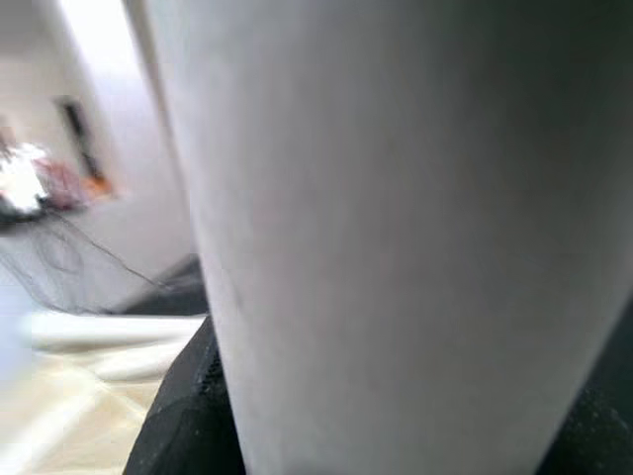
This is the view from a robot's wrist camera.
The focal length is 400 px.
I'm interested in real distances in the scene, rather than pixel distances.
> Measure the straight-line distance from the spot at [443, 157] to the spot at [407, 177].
The distance is about 0.4 cm.
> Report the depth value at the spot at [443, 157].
I'd say 4.4 cm.
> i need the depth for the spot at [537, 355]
Close to 5.6 cm.
